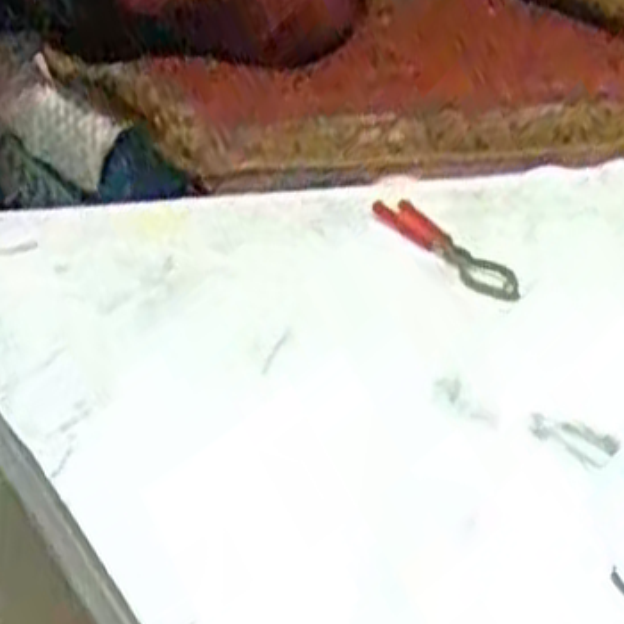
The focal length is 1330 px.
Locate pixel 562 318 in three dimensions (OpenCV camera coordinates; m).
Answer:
(0.185, 0.005, 0.995)

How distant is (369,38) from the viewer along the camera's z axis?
72.16 inches

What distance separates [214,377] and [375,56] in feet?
3.431

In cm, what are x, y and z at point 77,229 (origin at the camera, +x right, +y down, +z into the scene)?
(-17.6, -6.2, 100.7)

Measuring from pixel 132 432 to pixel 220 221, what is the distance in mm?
341

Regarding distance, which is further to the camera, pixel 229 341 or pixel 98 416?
pixel 229 341

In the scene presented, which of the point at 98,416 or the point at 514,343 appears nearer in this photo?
the point at 98,416

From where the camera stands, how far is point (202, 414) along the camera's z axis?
32.00 inches

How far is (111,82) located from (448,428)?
2.705ft

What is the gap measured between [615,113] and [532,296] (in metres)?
0.759

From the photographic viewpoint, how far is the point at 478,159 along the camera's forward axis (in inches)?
60.77

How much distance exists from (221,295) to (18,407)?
9.36 inches

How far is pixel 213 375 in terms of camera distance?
0.855 m

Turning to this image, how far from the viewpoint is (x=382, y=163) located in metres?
1.467

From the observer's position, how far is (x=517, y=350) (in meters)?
0.941

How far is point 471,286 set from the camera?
3.350 feet

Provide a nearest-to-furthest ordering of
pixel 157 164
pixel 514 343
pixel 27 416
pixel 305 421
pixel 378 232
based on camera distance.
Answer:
pixel 27 416, pixel 305 421, pixel 514 343, pixel 378 232, pixel 157 164

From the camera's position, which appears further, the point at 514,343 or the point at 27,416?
the point at 514,343

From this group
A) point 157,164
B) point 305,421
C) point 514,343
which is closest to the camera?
point 305,421

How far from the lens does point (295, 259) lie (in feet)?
3.367

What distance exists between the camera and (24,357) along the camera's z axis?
2.645 ft

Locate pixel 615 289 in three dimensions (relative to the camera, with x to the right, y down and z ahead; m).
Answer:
(0.234, -0.016, 1.040)

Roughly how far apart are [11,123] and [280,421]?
1066 millimetres
